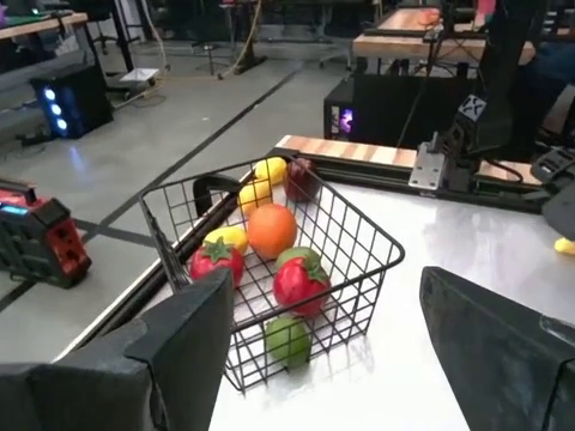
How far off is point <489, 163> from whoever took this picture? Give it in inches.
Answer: 29.3
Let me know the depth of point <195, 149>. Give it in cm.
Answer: 299.8
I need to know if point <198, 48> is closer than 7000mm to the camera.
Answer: Yes
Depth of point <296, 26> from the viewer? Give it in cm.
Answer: 522.8
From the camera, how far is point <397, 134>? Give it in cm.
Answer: 184.4
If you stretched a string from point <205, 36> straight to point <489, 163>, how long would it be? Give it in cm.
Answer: 538.8
